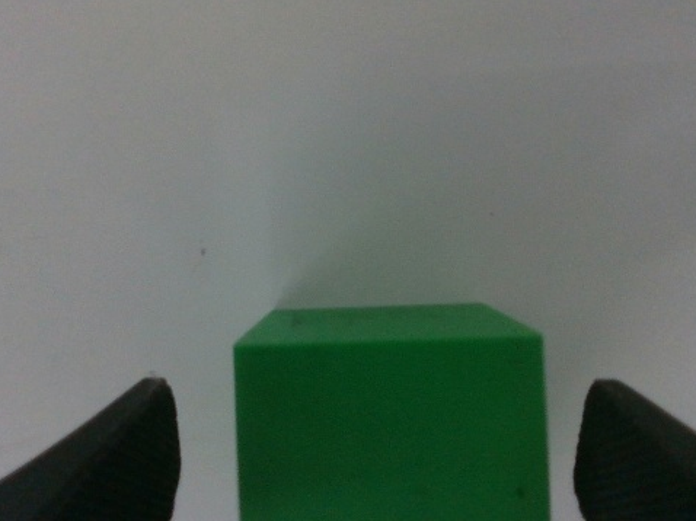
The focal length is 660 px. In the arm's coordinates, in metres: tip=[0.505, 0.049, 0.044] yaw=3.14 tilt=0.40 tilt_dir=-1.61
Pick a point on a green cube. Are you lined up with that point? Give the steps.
Green cube: pixel (389, 412)
Where the gripper would land: (371, 439)
Offset right in the picture ≈ 0.002 m
Offset up in the picture ≈ 0.008 m
Picture right, in the arm's axes = (cos(yaw), sin(yaw)) = (cos(3.14), sin(3.14)) = (-1.000, 0.002)
Picture up, in the arm's axes = (-sin(yaw), cos(yaw)) = (-0.002, -1.000)
Move = offset right * picture right + offset up * picture up = 0.002 * (-1.000, 0.002) + 0.008 * (-0.002, -1.000) = (-0.002, -0.008) m
Goal = tip + move = (0.505, 0.049) + (-0.002, -0.008) = (0.503, 0.041) m
Length of the move = sqrt((-0.002)^2 + (-0.008)^2) = 0.008 m
Lined up (within 0.02 m)? 0.008 < 0.02, so yes
